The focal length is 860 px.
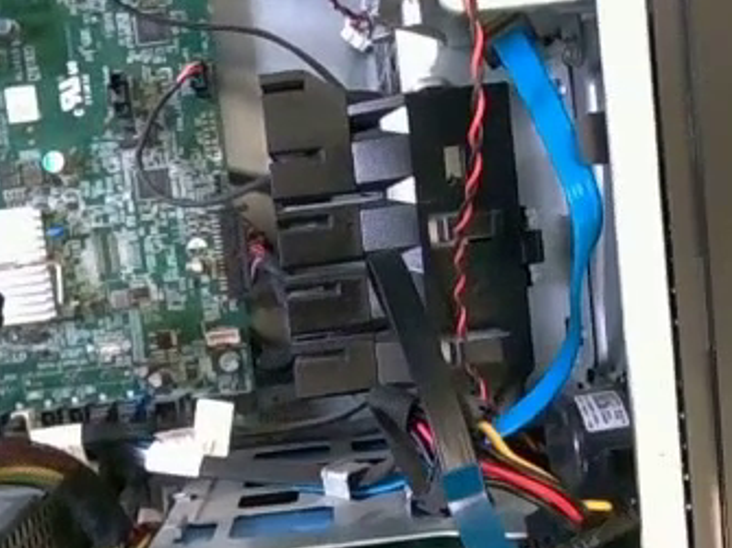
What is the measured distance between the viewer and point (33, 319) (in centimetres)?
33.1

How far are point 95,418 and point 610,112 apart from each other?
22.3 cm

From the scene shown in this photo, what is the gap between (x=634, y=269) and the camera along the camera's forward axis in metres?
0.19

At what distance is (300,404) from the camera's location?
0.35m

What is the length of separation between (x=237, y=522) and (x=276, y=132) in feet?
0.39

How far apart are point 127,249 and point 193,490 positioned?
10.5 cm

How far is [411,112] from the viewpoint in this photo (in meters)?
0.26

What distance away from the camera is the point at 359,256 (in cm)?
26.7

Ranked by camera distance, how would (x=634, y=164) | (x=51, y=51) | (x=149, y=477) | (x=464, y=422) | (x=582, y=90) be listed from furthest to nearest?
(x=51, y=51)
(x=149, y=477)
(x=582, y=90)
(x=634, y=164)
(x=464, y=422)

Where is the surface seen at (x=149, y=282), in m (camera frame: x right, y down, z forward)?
(-0.086, 0.004, 0.340)

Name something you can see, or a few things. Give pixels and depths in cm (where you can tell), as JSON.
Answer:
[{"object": "blue flat cable", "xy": [582, 217]}, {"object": "red-and-black twisted wire", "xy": [477, 46]}, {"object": "green motherboard", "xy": [64, 38], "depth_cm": 33.6}]

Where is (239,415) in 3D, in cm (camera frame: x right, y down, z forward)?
(-5.1, 5.8, 34.3)

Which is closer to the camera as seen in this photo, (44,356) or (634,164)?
(634,164)

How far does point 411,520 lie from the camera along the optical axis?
0.755ft

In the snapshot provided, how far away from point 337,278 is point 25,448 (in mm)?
115

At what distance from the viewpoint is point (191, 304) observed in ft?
1.12

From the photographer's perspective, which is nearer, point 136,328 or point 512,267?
point 512,267

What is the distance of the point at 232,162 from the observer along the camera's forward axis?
34.7 cm
